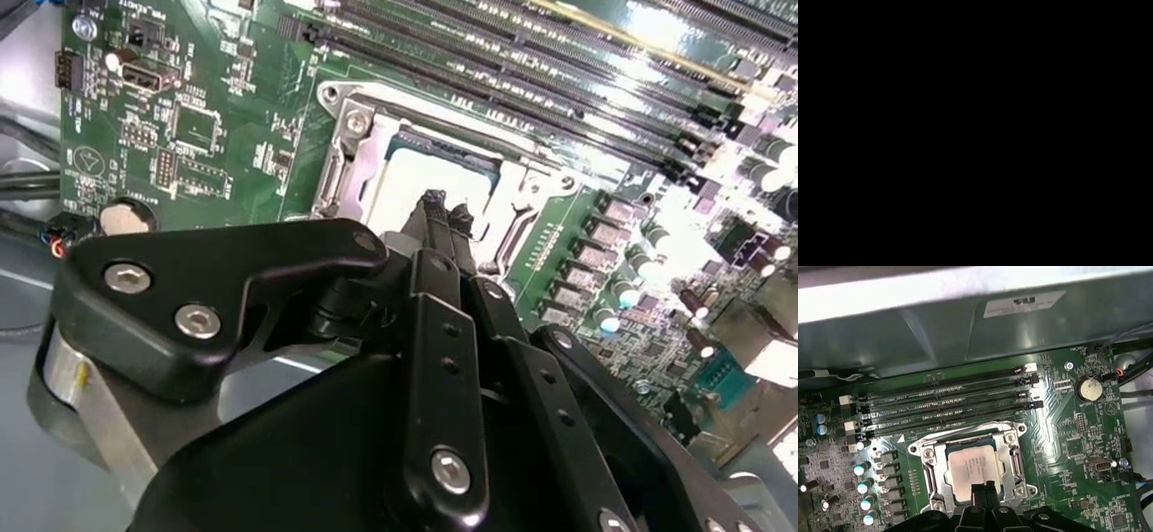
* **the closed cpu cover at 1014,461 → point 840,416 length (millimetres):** 150
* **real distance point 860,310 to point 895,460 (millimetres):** 166
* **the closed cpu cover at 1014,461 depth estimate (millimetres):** 196
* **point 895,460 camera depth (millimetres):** 193
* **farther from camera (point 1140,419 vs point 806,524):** point 1140,419
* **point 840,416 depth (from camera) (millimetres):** 190
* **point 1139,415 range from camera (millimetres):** 229
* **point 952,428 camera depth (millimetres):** 196
